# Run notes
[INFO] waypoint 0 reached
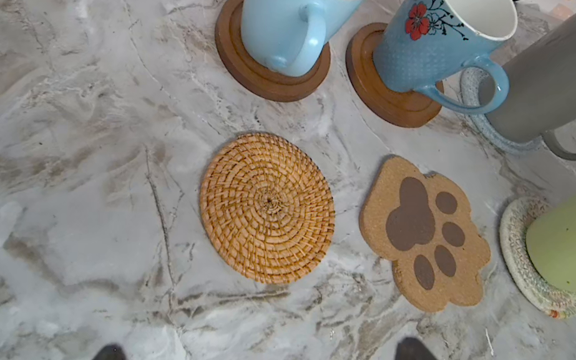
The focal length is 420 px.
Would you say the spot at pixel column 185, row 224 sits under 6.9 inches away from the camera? No
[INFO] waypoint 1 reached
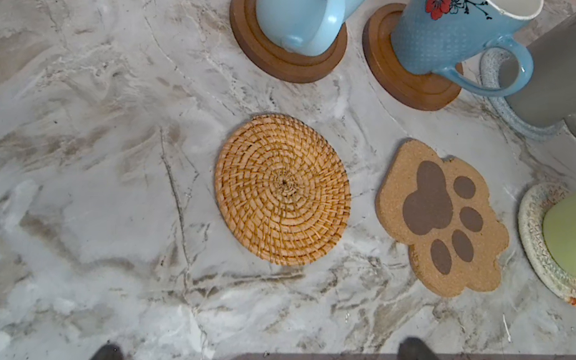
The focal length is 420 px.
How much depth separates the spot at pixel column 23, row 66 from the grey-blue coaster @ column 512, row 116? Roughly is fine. Approx. 7 inches
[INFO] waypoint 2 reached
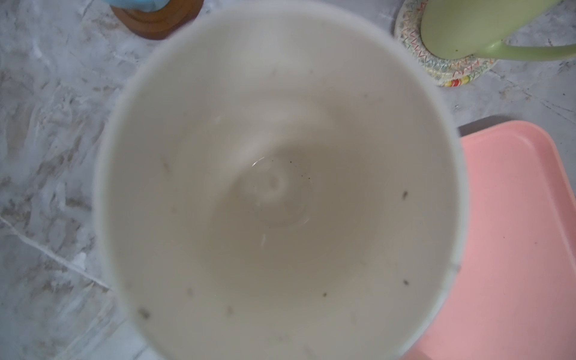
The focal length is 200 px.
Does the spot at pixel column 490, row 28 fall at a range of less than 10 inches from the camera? Yes
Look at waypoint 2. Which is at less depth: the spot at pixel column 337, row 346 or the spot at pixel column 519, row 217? The spot at pixel column 337, row 346
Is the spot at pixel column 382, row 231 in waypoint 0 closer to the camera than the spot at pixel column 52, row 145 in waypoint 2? No
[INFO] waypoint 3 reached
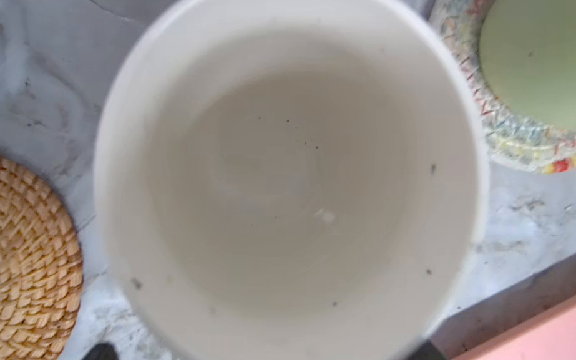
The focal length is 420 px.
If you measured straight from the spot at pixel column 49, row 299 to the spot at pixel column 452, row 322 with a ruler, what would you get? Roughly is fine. Approx. 7 inches
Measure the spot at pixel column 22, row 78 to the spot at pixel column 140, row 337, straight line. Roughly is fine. Approx. 4 inches
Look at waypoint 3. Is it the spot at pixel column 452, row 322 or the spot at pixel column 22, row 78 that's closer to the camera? The spot at pixel column 22, row 78
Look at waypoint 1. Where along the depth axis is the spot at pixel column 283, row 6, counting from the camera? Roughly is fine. Approx. 12 inches
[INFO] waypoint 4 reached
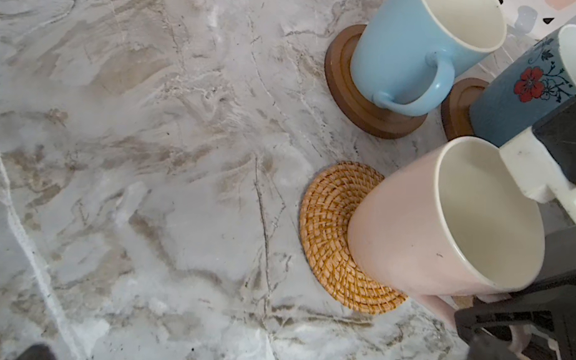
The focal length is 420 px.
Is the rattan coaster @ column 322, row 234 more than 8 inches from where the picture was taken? Yes
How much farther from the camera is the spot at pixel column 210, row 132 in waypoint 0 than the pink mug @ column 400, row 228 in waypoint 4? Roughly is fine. 3 inches
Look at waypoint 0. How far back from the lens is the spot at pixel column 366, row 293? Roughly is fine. Approx. 13 inches
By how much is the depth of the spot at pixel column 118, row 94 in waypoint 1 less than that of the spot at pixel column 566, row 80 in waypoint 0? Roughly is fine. 4 inches
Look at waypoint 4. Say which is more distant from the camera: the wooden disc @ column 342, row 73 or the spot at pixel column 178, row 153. The wooden disc @ column 342, row 73
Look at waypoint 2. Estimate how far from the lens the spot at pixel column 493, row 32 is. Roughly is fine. Approx. 6 inches
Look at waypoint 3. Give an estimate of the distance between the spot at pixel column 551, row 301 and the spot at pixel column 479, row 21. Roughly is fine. Approx. 5 inches
